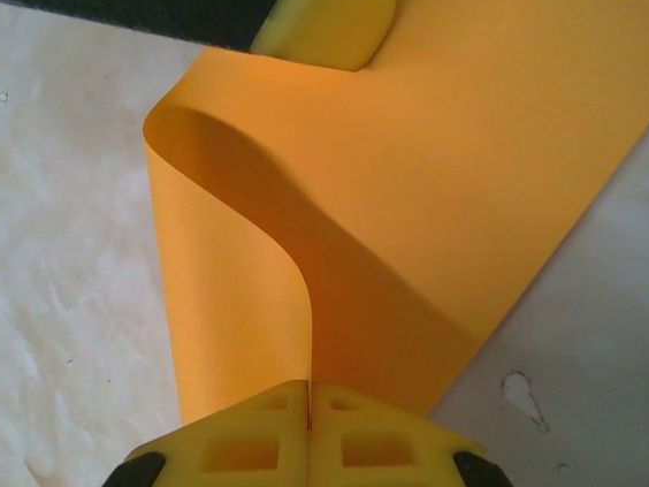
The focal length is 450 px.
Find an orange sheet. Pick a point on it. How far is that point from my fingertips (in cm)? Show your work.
Where the fingertips would meet: at (307, 405), depth ~ 9.3 cm
Orange sheet: at (356, 222), depth ~ 10.1 cm
Forward = object depth - fingertip depth = 10.1 - 9.3 = 0.8 cm
Right of the fingertips ~ 1.1 cm
Down from the fingertips ~ -3.8 cm
Straight-line distance = sqrt(forward**2 + right**2 + down**2) = sqrt(0.8**2 + 1.1**2 + (-3.8)**2) = 4.0 cm
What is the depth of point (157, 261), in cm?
12.6
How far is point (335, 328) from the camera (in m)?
0.101
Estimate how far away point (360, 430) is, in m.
0.071
